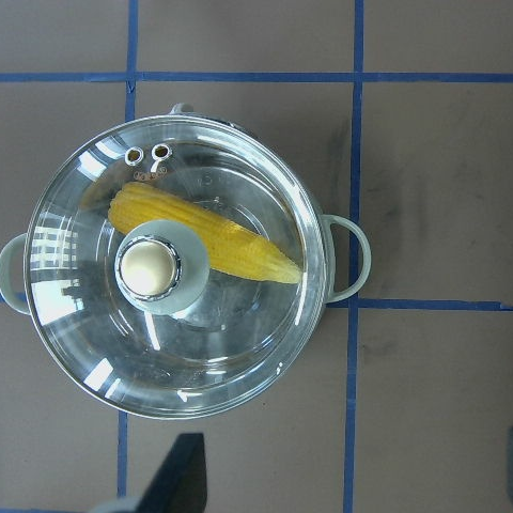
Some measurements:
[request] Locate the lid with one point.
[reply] (239, 342)
